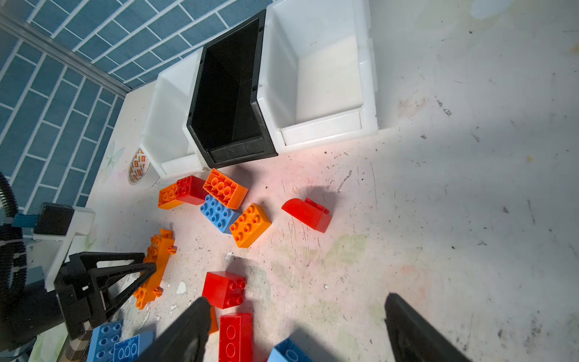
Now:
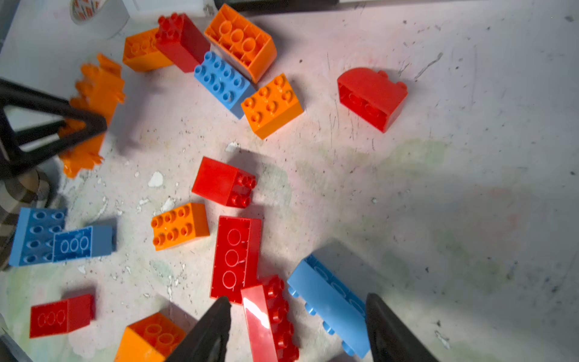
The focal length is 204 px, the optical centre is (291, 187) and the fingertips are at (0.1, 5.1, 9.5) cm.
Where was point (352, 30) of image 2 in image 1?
[294, 162]
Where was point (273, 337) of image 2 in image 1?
out of view
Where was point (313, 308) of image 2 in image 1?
out of view
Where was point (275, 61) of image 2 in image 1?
[249, 191]
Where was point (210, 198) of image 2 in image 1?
[212, 304]
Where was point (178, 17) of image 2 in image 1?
[188, 178]
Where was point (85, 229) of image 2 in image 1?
[134, 337]
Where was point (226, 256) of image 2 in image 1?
[227, 349]
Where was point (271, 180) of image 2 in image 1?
[256, 279]
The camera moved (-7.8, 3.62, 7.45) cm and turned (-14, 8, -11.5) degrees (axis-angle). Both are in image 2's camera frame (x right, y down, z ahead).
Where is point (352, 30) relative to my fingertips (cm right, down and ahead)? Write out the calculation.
Match in image 1: (294, 162)
Lens distortion: small, but non-square pixels can throw off triangulation
Depth by eye ≈ 19.3 cm
Right of the camera ≈ 5.7 cm
Down from the camera ≈ -14.0 cm
Offset = (right, down, depth) - fingertips = (5.7, -14.0, 19.3) - (0.1, 5.1, 9.5) = (5.6, -19.1, 9.8) cm
Between the fingers? no
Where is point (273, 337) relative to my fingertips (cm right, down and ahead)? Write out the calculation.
Match in image 1: out of view, so can't triangulate
Depth by eye ≈ 14.5 cm
Right of the camera ≈ -1.3 cm
Down from the camera ≈ 10.0 cm
Offset = (right, down, depth) - fingertips = (-1.3, 10.0, 14.5) - (0.1, 5.1, 9.5) = (-1.4, 4.9, 5.0) cm
Between the fingers? no
